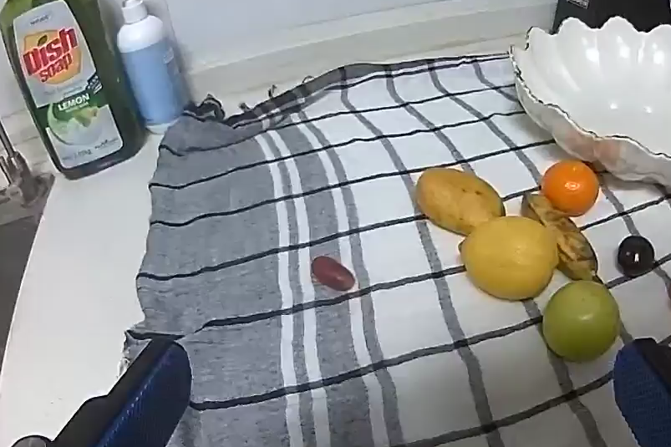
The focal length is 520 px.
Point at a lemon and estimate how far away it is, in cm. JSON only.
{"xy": [512, 256], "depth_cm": 31.4}
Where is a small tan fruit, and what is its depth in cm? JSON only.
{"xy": [456, 199], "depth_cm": 38.1}
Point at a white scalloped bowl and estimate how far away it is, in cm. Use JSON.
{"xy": [647, 105], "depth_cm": 52.8}
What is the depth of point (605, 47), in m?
0.56
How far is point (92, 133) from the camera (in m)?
0.48
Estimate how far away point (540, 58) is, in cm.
53.2
